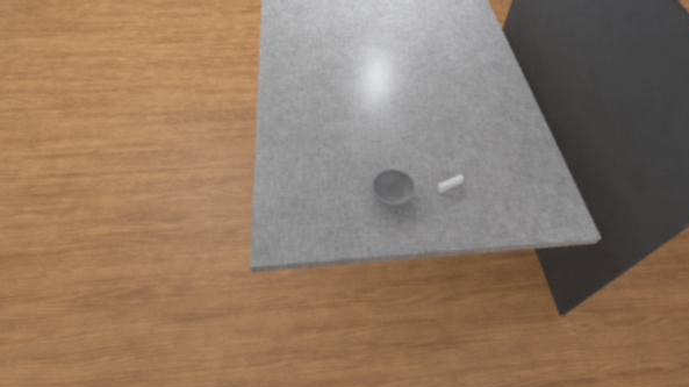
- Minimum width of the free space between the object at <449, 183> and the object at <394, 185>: 6 cm
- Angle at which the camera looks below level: 55°
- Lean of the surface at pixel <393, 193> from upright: 90°
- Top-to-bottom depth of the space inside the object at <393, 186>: 3 cm
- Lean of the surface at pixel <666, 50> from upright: 0°
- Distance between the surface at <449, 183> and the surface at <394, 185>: 14 cm
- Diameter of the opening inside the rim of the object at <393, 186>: 10 cm
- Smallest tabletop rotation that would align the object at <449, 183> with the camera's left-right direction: 27°
